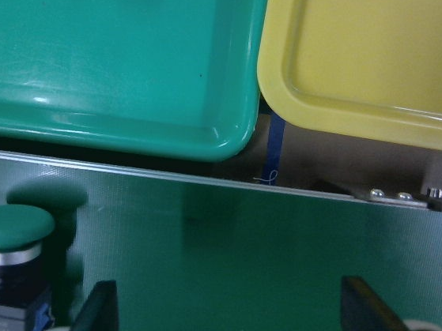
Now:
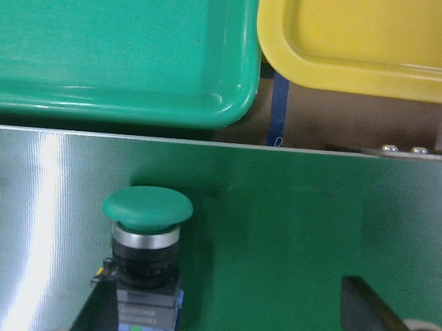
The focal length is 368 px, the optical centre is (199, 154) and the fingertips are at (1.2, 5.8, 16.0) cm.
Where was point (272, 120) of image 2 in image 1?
[268, 154]
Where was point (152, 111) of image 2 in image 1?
[152, 143]
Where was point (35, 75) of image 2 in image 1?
[43, 101]
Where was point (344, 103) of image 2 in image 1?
[337, 142]
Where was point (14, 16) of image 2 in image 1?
[26, 44]
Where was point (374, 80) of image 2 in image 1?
[368, 124]
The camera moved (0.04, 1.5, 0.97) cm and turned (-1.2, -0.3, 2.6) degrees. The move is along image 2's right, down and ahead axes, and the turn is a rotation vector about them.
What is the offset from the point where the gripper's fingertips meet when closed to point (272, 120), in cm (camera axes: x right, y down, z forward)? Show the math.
Match in image 1: (268, 154)
Lens distortion: small
With the camera's turn undone = (268, 154) rotated by (1.2, 0.3, -2.6) degrees = (270, 143)
Shift in y = 143 − 120 = 23 px
Pixels from centre = 143 − 154 = -11 px
Depth = (focal length × move down − pixels from centre × move ahead) / shift = (368 × 1.5 − (-11) × 0.97) / 23 = (552 − (-10.67)) / 23 = 562.67 / 23 = 24.5 cm
Right of the camera = (x − centre x) × depth / focal length = (272 − 199) × 24.5 / 368 = 4.9 cm
Down from the camera = (y − centre y) × depth / focal length = (120 − 154) × 24.5 / 368 = -2.3 cm
From the fingertips = (right, down, depth) − fingertips = (4.9, -2.3, 24.5) − (1.2, 5.8, 16.0) = (3.7, -8.1, 8.5) cm
Between the fingers? no
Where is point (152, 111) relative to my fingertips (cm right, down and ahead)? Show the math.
Match in image 1: (152, 143)
Lens distortion: small
With the camera's turn undone = (152, 143) rotated by (1.2, 0.3, -2.6) degrees = (153, 137)
Shift in y = 137 − 111 = 26 px
Pixels from centre = 137 − 154 = -17 px
Depth = (focal length × move down − pixels from centre × move ahead) / shift = (368 × 1.5 − (-17) × 0.97) / 26 = (552 − (-16.49)) / 26 = 568.49 / 26 = 21.9 cm
Right of the camera = (x − centre x) × depth / focal length = (152 − 199) × 21.9 / 368 = -2.8 cm
Down from the camera = (y − centre y) × depth / focal length = (111 − 154) × 21.9 / 368 = -2.6 cm
From the fingertips = (right, down, depth) − fingertips = (-2.8, -2.6, 21.9) − (1.2, 5.8, 16.0) = (-4.0, -8.4, 5.9) cm
Between the fingers? no
